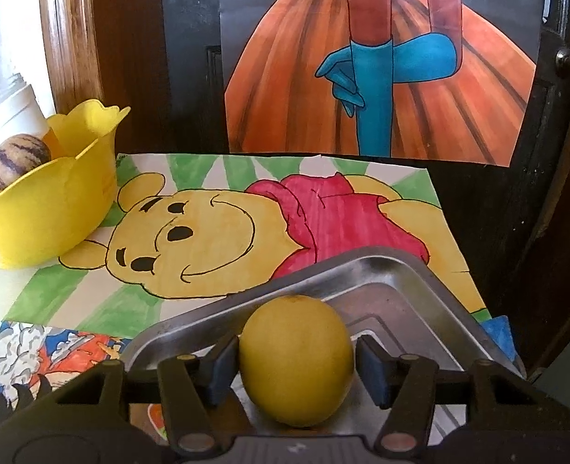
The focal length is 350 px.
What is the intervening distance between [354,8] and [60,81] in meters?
0.445

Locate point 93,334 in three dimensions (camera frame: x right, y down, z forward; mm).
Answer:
(-133, 67, 203)

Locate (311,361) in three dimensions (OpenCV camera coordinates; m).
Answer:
(0.009, 0.046, 0.117)

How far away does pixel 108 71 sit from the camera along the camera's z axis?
356mm

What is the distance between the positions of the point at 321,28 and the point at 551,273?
71.8 cm

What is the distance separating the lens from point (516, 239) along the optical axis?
738mm

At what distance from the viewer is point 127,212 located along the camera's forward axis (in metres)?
0.323

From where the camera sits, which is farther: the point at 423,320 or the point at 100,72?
the point at 100,72

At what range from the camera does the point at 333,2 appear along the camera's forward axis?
464 mm

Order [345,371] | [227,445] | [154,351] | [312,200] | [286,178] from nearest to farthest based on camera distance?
1. [227,445]
2. [345,371]
3. [154,351]
4. [312,200]
5. [286,178]

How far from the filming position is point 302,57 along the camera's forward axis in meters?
0.524

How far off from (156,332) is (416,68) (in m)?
0.569

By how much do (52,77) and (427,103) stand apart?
1.953 ft

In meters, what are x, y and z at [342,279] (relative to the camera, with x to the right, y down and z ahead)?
(0.037, 0.030, 0.217)

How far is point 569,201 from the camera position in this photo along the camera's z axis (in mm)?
566

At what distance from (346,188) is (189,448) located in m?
0.312

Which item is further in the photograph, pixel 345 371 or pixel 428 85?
pixel 428 85

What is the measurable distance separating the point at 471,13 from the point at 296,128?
1.293 feet

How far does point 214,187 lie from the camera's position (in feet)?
1.136

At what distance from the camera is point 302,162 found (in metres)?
0.375

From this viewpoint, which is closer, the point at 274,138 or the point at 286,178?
the point at 286,178

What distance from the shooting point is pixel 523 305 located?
2.397 feet

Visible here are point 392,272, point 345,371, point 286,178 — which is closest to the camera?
point 345,371
